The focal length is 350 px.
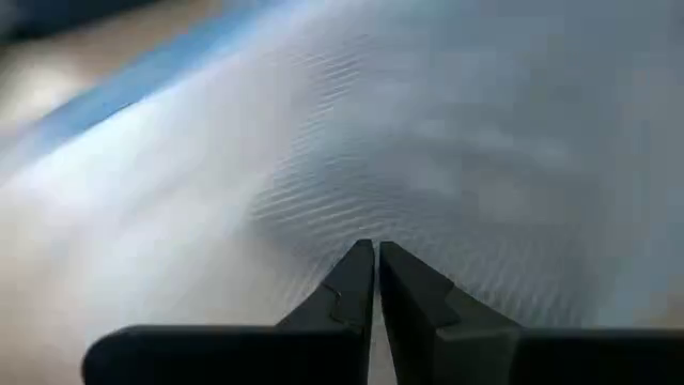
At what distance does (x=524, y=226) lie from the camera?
0.449 ft

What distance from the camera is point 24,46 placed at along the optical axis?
29.1 cm

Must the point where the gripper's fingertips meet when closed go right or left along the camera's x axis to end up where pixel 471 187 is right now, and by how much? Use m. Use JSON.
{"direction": "right", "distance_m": 0.043}

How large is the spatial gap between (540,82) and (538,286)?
0.301 ft

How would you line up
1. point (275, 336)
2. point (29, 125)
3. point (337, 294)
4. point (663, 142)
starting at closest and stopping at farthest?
point (275, 336), point (337, 294), point (663, 142), point (29, 125)

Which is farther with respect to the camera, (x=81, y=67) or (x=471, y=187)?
(x=81, y=67)

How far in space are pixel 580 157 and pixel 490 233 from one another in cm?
5.1

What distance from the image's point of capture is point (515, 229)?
13.7 cm

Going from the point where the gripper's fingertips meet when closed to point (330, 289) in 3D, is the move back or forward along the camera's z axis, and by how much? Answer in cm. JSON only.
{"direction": "back", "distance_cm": 3.9}

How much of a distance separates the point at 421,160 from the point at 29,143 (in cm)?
25.6

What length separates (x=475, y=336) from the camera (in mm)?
48

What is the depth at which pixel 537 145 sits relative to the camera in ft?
0.48

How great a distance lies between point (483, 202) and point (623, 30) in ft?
0.37

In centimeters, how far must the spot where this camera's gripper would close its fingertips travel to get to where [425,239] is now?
3.8

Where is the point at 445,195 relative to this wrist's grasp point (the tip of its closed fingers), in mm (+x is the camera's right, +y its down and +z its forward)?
(32, -19, 36)

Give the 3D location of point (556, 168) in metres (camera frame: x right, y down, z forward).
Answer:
(0.088, -0.011, 0.143)

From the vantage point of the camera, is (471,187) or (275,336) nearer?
(275,336)

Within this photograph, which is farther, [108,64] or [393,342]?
[108,64]

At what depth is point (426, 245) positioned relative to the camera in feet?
0.46

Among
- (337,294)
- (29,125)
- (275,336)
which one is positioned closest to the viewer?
(275,336)

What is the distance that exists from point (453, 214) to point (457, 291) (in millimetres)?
75

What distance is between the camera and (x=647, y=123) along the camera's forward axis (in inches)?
5.67

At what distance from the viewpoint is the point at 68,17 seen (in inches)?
10.79

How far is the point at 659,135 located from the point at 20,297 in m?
0.31

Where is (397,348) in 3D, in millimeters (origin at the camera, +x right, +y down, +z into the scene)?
(12, 36, 83)

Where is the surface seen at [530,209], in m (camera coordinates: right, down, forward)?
(0.075, 0.005, 0.139)

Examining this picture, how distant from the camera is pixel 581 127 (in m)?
0.15
